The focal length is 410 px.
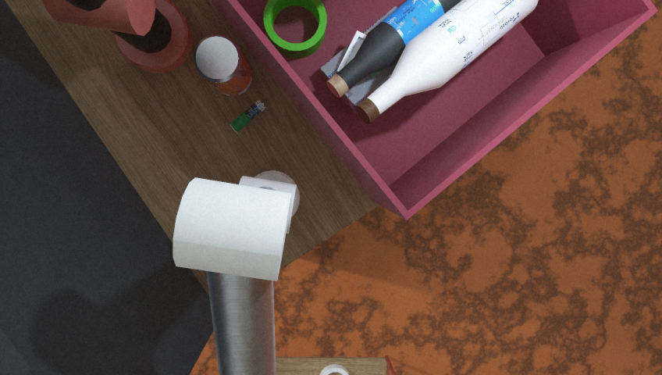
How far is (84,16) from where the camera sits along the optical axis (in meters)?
0.468

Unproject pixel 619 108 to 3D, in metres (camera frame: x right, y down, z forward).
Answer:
(0.980, -0.266, 1.386)

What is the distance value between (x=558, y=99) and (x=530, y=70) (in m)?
0.804

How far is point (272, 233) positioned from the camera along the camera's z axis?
283 mm

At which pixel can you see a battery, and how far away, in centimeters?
[247,116], 67.2 centimeters

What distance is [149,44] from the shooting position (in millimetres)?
601

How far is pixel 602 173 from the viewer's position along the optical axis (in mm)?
1396

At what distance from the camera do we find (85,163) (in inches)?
22.90

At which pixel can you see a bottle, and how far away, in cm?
(445,50), 53.1 cm

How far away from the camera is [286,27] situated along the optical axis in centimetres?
68.3

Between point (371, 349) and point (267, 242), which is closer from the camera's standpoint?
point (267, 242)

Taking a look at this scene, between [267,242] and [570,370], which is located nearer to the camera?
[267,242]

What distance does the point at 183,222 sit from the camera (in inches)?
10.96

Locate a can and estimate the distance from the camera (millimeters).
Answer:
[222, 65], 564 millimeters

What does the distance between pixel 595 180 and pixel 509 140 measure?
1.098 feet

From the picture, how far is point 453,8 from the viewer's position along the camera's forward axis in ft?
1.844

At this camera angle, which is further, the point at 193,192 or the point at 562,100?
the point at 562,100

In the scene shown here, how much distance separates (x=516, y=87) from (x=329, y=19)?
326 mm

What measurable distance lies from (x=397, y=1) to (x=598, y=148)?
1.075 metres

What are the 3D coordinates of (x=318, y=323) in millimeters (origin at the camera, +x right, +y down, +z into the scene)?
(-43, 452, 1363)
